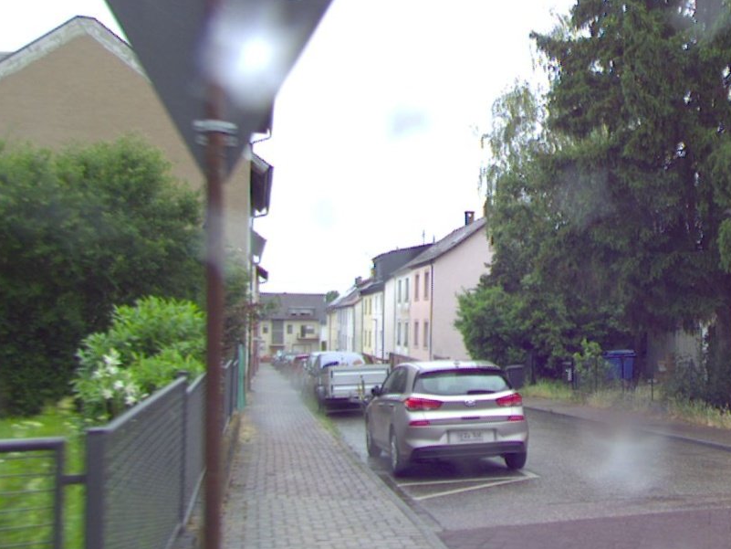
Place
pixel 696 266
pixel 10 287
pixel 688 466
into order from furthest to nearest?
pixel 696 266 > pixel 10 287 > pixel 688 466

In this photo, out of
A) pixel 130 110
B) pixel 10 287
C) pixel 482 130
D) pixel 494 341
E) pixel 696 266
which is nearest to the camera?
pixel 10 287

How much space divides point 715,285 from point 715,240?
2843 millimetres

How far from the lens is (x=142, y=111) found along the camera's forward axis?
2723 cm

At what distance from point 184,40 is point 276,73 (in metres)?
0.30

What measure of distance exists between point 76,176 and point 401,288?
48.8 meters

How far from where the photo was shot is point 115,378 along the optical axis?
26.2 ft

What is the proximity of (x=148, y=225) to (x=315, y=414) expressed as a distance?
7272 mm

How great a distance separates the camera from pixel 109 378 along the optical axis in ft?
26.3

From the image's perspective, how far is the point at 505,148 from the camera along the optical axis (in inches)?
1534

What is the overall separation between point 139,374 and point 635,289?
1409 centimetres

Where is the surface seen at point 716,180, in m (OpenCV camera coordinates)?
(7.24, -1.87, 17.86)

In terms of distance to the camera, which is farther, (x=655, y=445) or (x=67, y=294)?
(x=67, y=294)

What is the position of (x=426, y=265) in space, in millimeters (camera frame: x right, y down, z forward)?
(3790, -547, 54199)

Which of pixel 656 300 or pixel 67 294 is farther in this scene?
pixel 656 300

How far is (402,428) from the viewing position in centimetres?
1145

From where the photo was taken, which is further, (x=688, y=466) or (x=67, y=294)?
(x=67, y=294)

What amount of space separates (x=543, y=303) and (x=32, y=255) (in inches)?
821

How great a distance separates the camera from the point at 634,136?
59.5ft

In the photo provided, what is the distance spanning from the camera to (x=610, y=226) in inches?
757

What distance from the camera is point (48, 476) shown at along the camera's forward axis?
8.64 metres

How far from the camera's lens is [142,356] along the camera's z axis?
29.4ft

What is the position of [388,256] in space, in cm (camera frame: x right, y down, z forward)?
(211, -139, 7443)
